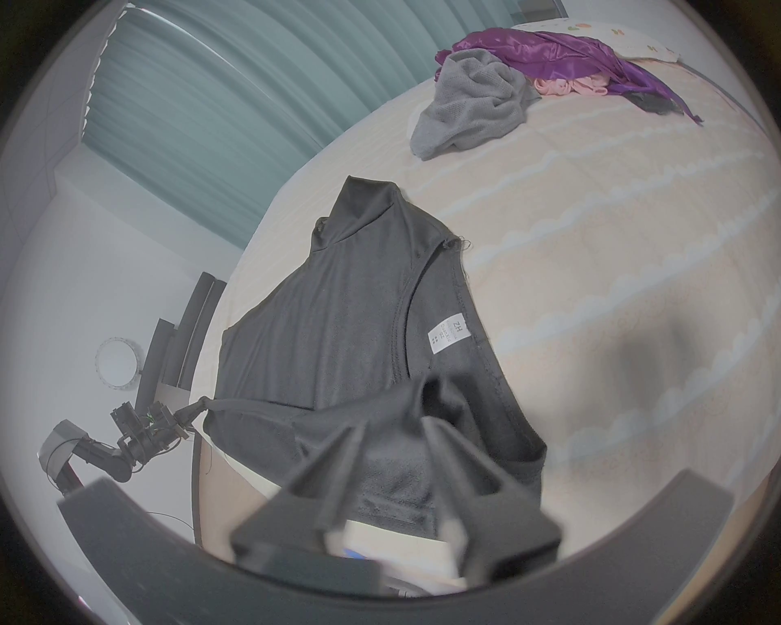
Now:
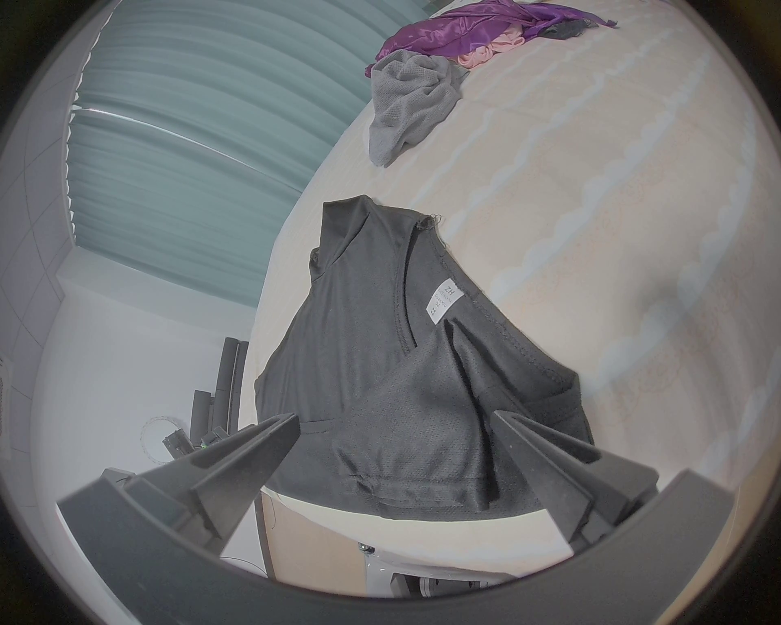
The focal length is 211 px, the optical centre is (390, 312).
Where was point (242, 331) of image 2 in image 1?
[222, 270]
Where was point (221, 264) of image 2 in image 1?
[218, 196]
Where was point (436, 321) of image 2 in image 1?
[435, 351]
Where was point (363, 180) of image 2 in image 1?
[394, 163]
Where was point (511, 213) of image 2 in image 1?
[540, 272]
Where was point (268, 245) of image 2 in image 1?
[272, 190]
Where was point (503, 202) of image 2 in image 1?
[536, 256]
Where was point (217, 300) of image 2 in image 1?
[204, 231]
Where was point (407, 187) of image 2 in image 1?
[442, 193]
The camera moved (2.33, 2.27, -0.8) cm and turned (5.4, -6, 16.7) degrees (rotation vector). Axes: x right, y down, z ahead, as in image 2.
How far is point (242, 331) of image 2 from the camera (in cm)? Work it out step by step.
Match in image 1: (222, 270)
Lens distortion: too large to triangulate
Depth by eye ~ 213.5 cm
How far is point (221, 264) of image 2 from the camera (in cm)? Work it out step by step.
Match in image 1: (218, 196)
Lens distortion: too large to triangulate
Depth by eye ~ 175.4 cm
